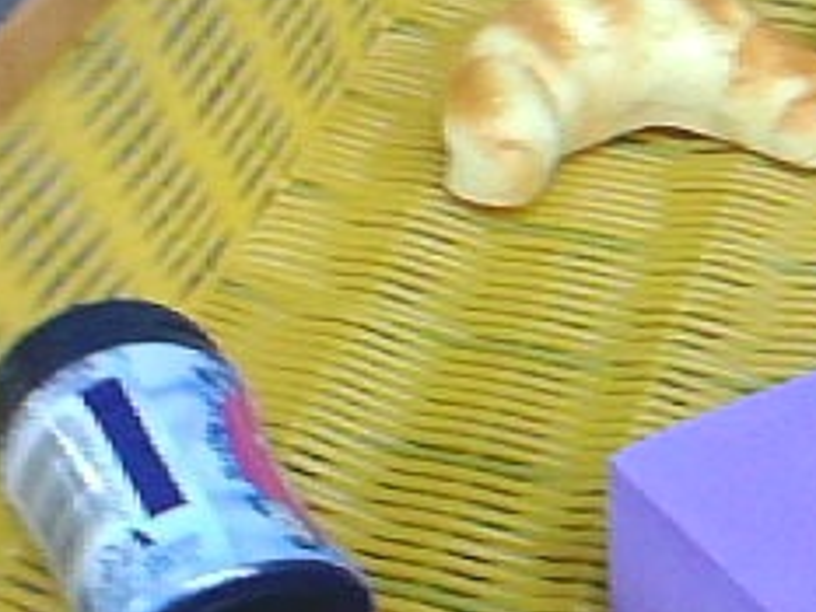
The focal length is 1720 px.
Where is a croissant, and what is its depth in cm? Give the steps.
Location: (607, 50)
Endpoints: (446, 98), (814, 51)
Size in pixels = √((814 − 446)² + (98 − 51)²) = 371 px
Actual size ≈ 10.1 cm
Distance = focal length × actual size / size in pixels = 1720 × 10.1 / 371 = 46.8 cm
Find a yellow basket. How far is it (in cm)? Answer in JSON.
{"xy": [194, 127], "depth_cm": 41.0}
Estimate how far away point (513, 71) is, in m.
0.433
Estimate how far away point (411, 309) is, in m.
0.412
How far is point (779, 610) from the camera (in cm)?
26.1
